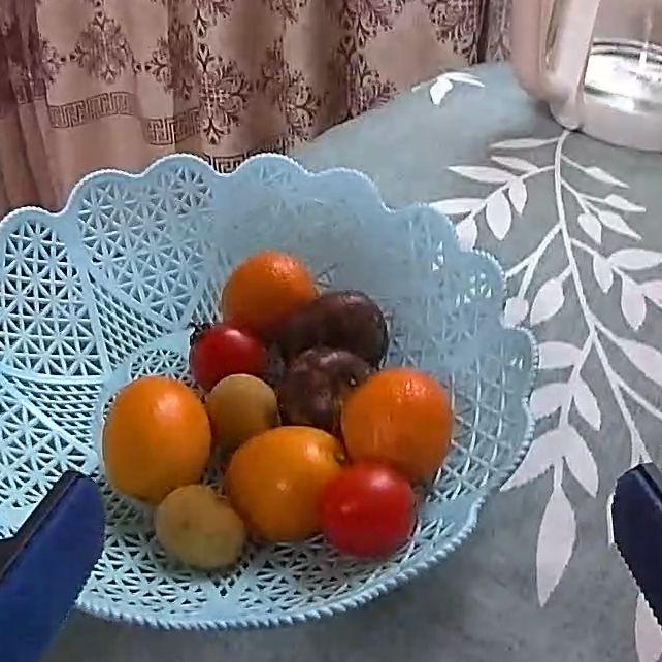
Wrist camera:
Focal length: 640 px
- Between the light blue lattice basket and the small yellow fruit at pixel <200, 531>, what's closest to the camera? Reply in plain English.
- Checking the light blue lattice basket against the small yellow fruit at pixel <200, 531>, the one with less depth is the small yellow fruit.
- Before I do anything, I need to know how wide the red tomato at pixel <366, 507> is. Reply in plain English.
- The physical width of the red tomato at pixel <366, 507> comes out to 2.7 centimeters.
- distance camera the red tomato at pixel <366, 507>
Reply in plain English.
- Relative to the camera, the red tomato at pixel <366, 507> sits at a depth of 16.9 centimeters.
